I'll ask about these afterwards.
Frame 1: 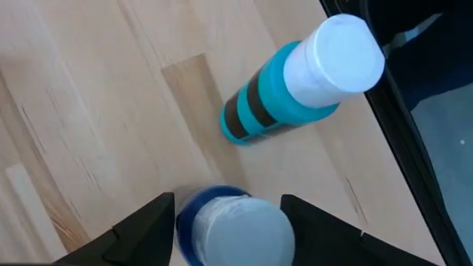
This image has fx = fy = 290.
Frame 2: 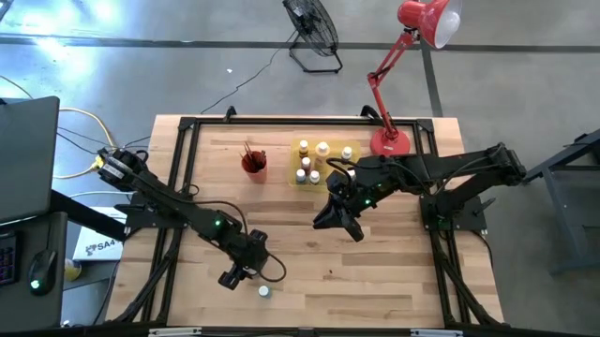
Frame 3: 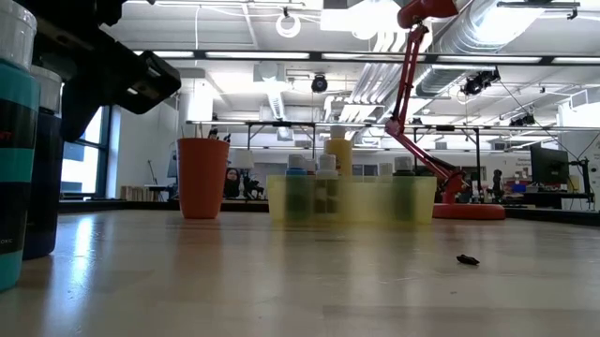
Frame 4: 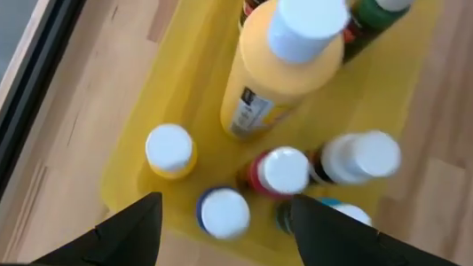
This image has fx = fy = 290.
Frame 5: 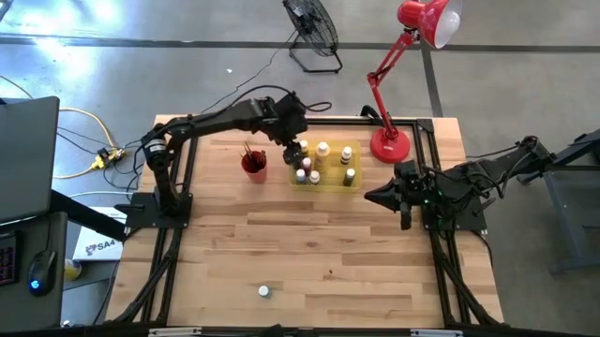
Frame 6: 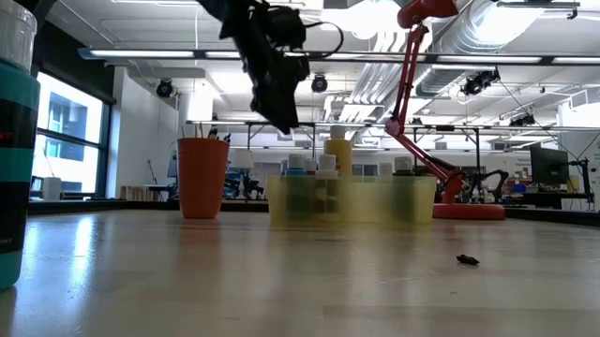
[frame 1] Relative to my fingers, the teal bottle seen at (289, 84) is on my right.
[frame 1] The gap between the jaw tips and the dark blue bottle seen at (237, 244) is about 27 mm.
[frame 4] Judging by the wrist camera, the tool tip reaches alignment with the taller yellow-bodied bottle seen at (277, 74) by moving up.
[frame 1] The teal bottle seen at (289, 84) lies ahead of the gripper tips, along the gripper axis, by 15 mm.
